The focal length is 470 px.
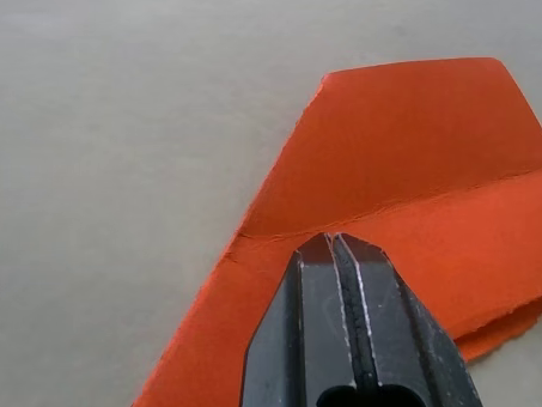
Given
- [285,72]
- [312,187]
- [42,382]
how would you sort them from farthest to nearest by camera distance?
[285,72] > [312,187] > [42,382]

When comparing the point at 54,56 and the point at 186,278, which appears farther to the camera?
the point at 54,56

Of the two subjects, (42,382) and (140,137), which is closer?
(42,382)

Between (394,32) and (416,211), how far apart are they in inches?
3.60

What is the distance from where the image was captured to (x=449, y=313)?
0.096m

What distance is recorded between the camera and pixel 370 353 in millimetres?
60

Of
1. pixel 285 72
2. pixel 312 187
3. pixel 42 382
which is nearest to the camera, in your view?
pixel 42 382

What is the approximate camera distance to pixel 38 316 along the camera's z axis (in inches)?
3.48

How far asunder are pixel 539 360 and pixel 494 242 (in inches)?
1.11

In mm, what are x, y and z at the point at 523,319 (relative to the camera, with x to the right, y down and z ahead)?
(55, 25, 98)

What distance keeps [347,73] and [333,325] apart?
8.7 centimetres

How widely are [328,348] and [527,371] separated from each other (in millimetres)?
57

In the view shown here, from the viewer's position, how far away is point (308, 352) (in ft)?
0.208

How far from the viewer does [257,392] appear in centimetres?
6.3

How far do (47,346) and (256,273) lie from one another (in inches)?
1.58

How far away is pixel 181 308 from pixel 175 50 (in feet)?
0.276

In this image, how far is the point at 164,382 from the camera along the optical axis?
0.079 m

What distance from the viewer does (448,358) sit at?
59 millimetres

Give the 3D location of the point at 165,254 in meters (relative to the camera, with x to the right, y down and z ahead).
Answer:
(-0.022, 0.011, 0.102)

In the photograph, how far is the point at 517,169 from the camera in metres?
0.129

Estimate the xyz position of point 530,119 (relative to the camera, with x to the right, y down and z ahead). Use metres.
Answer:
(0.080, -0.026, 0.142)

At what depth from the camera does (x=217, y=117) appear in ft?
0.429

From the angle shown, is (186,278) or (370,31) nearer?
(186,278)
